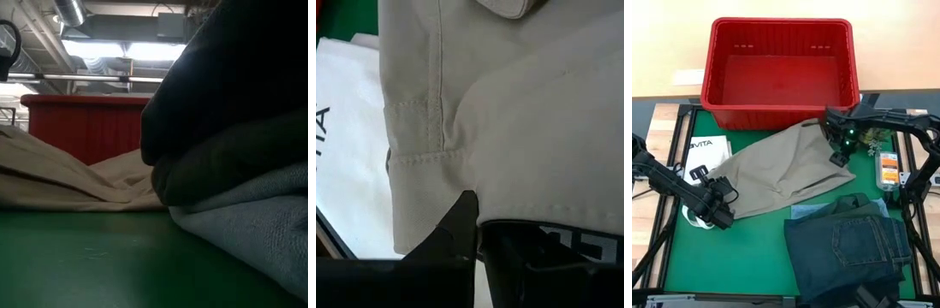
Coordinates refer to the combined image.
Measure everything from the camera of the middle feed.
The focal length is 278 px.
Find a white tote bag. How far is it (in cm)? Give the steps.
Location: (335, 185)
Edge pixels: (325, 37), (351, 252)
Size in the image = √((351 - 325)² + (252 - 37)²) = 217 px
Physical size ≈ 19.2 cm
Distance from the camera = focal length · physical size / size in the image = 278 · 19.2 / 217 = 24.6 cm
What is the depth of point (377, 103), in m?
0.223
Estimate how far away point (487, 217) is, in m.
0.084
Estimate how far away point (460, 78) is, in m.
0.156
